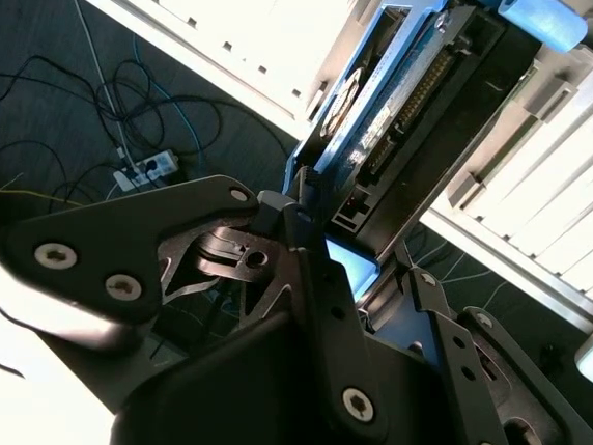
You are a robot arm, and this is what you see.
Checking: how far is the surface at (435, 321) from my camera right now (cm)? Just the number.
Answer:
10.5
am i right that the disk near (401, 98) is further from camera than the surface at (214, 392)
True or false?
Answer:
True.
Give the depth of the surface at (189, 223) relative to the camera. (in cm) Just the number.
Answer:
9.3
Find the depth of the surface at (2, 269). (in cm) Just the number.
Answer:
6.4
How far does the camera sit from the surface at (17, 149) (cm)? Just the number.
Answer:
143.6
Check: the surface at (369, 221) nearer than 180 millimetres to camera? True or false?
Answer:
True.
